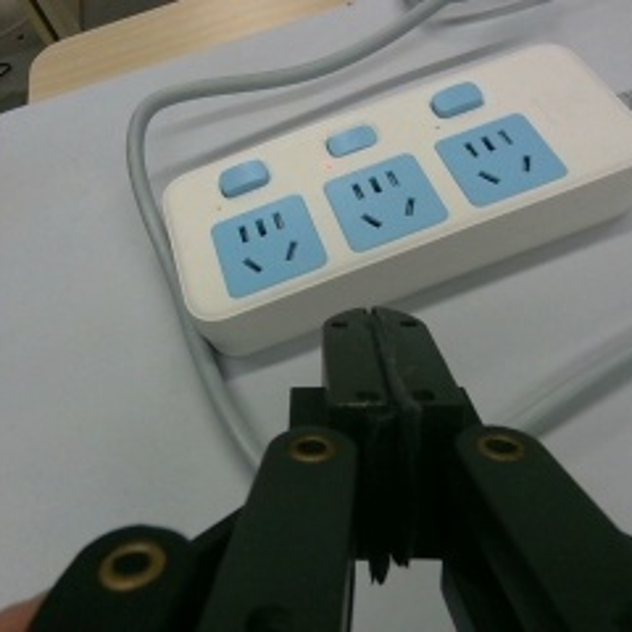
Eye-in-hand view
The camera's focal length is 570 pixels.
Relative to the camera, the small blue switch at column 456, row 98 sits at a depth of 20.9 cm.
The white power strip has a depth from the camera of 19.4 cm.
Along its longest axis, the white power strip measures 16.4 cm.
